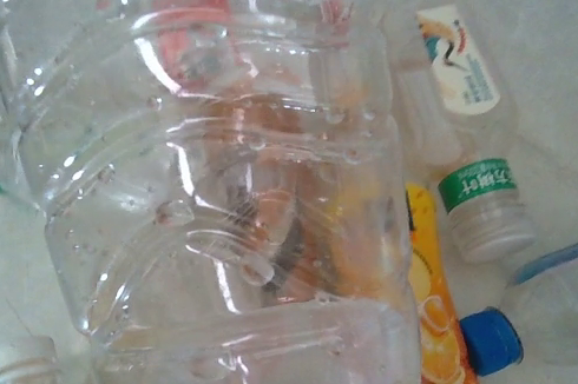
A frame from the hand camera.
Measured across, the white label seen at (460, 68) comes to 0.030 meters.
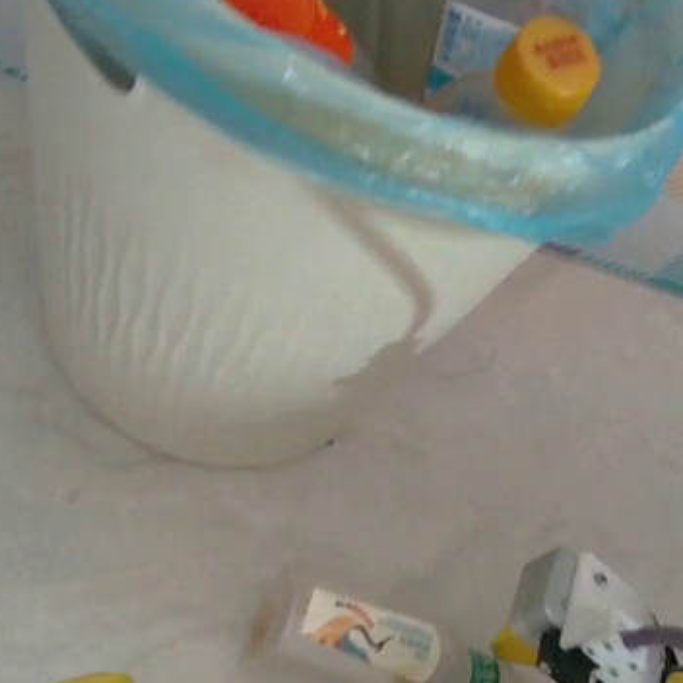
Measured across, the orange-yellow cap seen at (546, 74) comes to 0.030 meters.
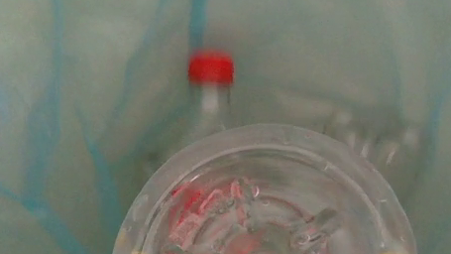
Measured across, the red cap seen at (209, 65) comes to 0.028 meters.
